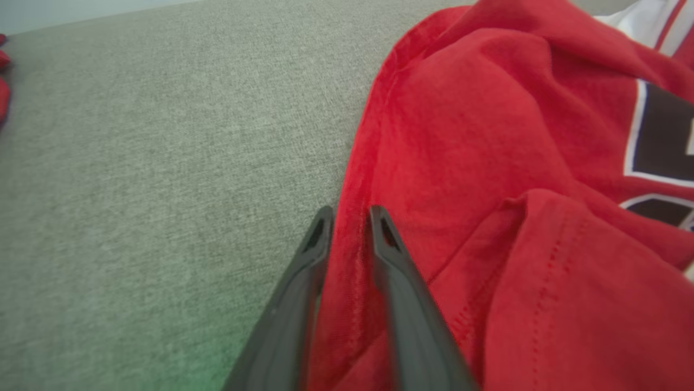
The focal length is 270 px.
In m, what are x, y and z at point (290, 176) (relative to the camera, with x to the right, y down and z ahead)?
(-0.022, -0.004, 0.105)

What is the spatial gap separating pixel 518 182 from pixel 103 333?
0.138 meters

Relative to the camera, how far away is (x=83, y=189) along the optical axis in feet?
0.324

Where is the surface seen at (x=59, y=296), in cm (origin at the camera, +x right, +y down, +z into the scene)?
(-9.2, 3.5, 8.0)

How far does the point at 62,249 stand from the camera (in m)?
0.087

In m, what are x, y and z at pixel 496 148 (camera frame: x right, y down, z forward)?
(0.051, -0.013, 0.088)

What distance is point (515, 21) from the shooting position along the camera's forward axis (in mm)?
102

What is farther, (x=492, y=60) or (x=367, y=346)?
(x=492, y=60)

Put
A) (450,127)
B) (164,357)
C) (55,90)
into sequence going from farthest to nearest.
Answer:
(55,90) > (450,127) > (164,357)

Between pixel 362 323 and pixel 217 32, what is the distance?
0.183m

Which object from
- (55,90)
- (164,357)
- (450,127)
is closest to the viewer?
(164,357)

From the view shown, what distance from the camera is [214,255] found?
0.291 feet

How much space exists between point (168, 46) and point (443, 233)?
0.182 metres

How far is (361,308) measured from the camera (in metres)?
0.078

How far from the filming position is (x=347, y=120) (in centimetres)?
12.2

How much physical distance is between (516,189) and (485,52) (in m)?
0.052

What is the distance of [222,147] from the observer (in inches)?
4.38

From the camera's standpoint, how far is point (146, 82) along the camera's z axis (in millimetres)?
133

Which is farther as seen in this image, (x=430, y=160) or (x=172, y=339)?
(x=430, y=160)

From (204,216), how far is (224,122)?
46 millimetres

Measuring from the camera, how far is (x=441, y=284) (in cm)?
7.9

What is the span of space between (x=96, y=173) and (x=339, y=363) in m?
0.117

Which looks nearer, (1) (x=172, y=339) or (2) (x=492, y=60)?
(1) (x=172, y=339)
